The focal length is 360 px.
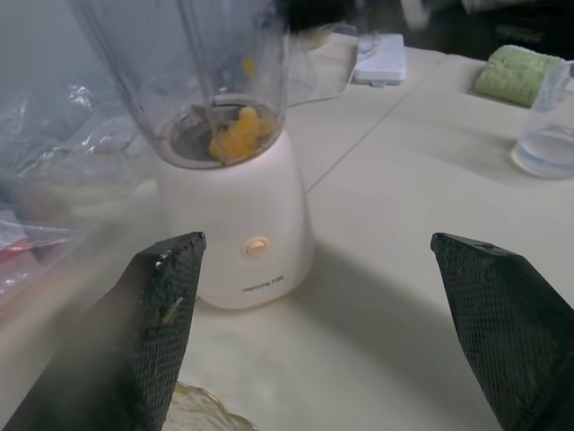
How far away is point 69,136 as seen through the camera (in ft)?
1.533

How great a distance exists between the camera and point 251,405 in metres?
0.271

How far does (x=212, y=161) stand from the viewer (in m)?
0.252

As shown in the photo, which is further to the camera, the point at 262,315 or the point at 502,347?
the point at 262,315

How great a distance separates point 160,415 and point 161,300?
0.022 m

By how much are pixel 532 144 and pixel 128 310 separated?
0.536m

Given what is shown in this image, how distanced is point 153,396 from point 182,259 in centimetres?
2.8

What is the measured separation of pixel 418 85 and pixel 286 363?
526mm

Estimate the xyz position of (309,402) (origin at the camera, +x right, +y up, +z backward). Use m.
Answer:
(0.021, -0.141, -0.267)

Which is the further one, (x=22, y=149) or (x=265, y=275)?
(x=22, y=149)

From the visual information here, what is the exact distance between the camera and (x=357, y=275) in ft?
1.129

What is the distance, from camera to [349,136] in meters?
0.515

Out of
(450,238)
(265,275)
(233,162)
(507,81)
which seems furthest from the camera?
(507,81)

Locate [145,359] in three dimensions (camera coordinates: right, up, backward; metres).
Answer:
(-0.024, -0.025, -0.061)

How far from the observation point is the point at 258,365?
0.961 ft

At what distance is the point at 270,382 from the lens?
0.282 meters

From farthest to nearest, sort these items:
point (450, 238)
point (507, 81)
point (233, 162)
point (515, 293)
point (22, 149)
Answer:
point (507, 81)
point (22, 149)
point (233, 162)
point (450, 238)
point (515, 293)

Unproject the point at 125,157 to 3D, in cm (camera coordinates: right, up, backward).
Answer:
(-20.3, 7.6, -45.8)

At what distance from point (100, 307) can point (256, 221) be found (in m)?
0.218

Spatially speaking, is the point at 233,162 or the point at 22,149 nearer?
the point at 233,162

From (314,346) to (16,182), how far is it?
1.280 feet

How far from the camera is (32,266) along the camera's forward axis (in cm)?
34.9

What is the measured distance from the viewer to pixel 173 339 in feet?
0.239
